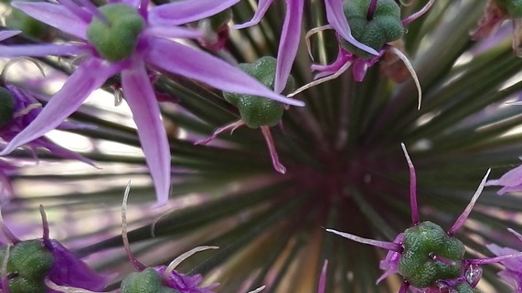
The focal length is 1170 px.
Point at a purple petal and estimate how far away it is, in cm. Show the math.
Position in the image: (207, 69)
Edge pixels: (146, 47), (302, 103)
Size in the image = √((302 − 146)² + (103 − 47)²) = 166 px
Physical size ≈ 1.2 cm
Depth = focal length × physical size / size in the image = 1170 × 1.2 / 166 = 8.5 cm
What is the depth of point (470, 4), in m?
0.130
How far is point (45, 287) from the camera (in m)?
0.102
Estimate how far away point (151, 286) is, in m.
0.095
